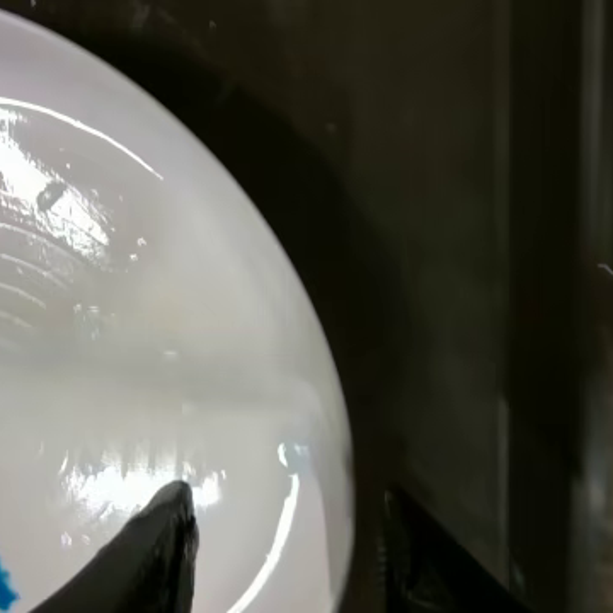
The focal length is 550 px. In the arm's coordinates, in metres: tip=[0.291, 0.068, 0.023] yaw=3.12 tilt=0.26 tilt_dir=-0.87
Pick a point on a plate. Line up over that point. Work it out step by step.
Plate: pixel (36, 341)
Spot straight below the gripper: (310, 426)
Gap right in the picture ≈ -0.067 m
Gap up in the picture ≈ 0.016 m
Picture right, in the arm's axes = (cos(yaw), sin(yaw)) = (cos(3.12), sin(3.12)) = (-1.000, 0.022)
Picture up, in the arm's axes = (-sin(yaw), cos(yaw)) = (-0.022, -1.000)
Move = gap right × picture right + gap up × picture up = -0.067 × (-1.000, 0.022) + 0.016 × (-0.022, -1.000) = (0.067, -0.017) m
Goal = tip + move = (0.291, 0.068) + (0.067, -0.017) = (0.358, 0.051) m
Length of the move = √(0.067² + (-0.017)²) = 0.069 m
Lined up already (within 0.02 m)? 0.069 ≥ 0.02, so no
